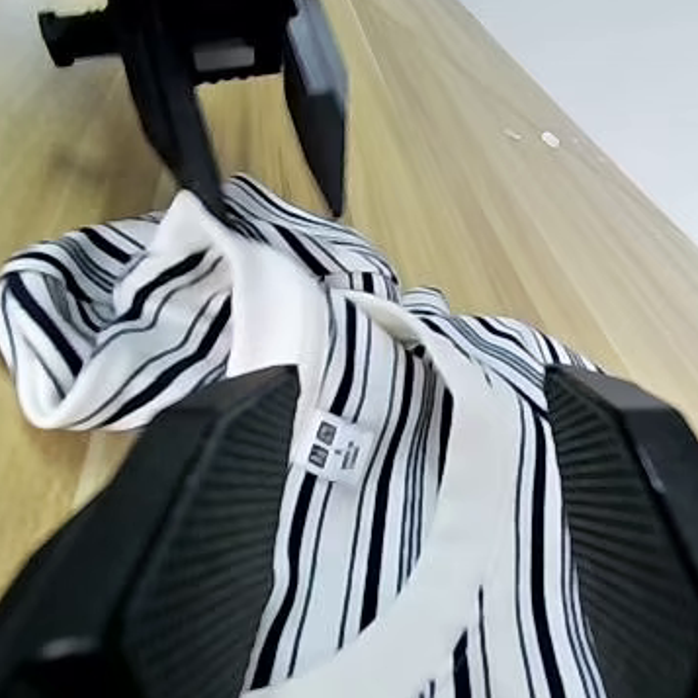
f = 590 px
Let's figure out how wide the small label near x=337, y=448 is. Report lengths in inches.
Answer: Approx. 0.8 inches
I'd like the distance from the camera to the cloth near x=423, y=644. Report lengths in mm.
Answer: Approx. 142 millimeters
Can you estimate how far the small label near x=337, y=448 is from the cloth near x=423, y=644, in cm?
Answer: Approx. 5.4 centimeters
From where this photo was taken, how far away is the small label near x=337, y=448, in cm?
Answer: Approx. 16.8 centimeters
